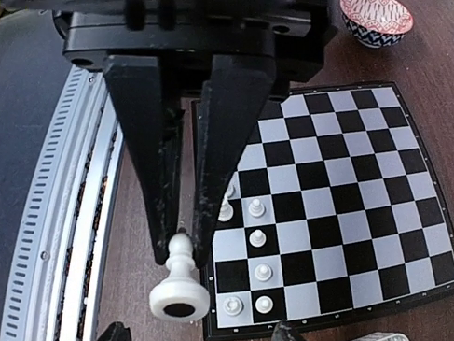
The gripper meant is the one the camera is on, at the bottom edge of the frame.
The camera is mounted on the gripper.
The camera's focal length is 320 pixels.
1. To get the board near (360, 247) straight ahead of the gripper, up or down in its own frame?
down
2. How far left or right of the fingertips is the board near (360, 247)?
160 mm right
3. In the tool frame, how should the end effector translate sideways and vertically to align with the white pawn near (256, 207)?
60 mm right and 74 mm down
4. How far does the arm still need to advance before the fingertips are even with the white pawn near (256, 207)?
206 mm
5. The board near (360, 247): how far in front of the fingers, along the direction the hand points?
158 mm
